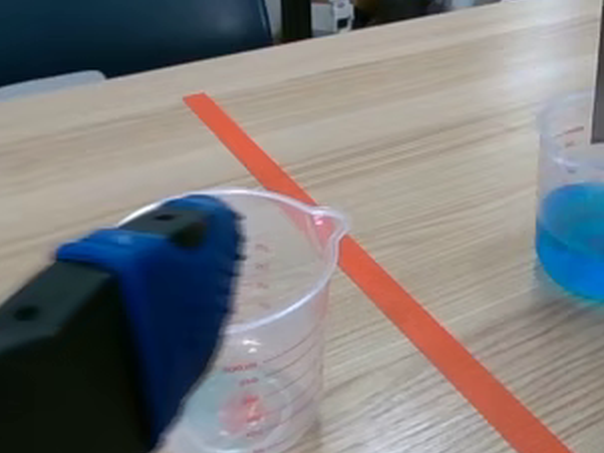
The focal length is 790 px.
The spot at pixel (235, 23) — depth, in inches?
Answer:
31.5 inches, roughly.
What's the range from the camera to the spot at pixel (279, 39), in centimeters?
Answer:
Roughly 226.3 centimeters.
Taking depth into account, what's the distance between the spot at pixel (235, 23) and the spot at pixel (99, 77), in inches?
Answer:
Straight line: 5.7 inches.
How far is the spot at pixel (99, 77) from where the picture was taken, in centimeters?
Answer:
80.2 centimeters from the camera.
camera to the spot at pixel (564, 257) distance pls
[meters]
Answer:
The spot at pixel (564, 257) sits about 0.397 meters away.
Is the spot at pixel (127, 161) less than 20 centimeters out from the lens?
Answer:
no
